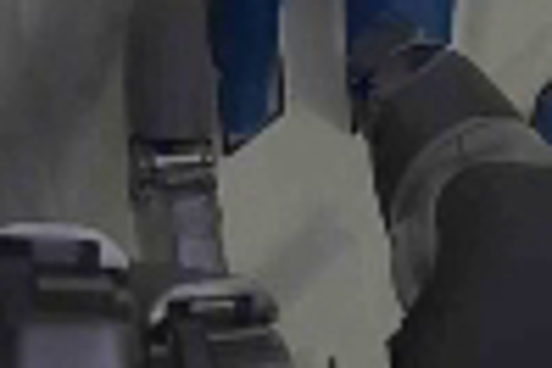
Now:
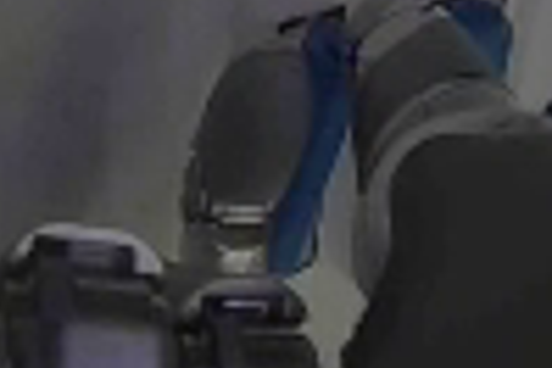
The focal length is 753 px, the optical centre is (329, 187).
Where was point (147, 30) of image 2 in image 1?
out of view
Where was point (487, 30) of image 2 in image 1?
out of view
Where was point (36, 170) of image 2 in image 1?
out of view
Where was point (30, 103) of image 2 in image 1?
out of view
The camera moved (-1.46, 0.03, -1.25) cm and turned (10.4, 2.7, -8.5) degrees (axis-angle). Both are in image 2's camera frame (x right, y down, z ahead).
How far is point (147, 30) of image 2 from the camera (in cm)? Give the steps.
Match in image 1: out of view, so can't triangulate
Estimated depth ~ 14.3 cm
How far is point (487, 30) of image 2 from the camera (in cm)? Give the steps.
Match in image 1: out of view, so can't triangulate
Estimated depth ~ 17.8 cm
